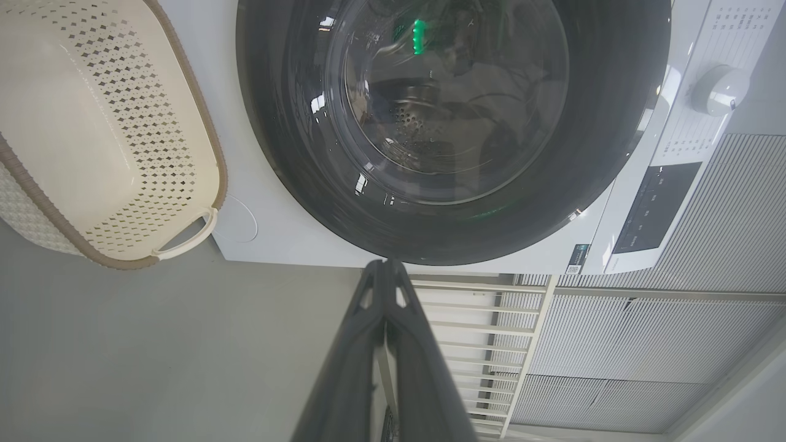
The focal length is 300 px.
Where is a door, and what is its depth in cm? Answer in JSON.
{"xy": [307, 153], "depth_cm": 38.8}
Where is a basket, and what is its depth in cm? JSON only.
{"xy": [93, 123], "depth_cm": 37.5}
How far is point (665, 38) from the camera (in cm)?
27.0
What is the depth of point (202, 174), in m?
0.437
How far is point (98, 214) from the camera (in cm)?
38.1
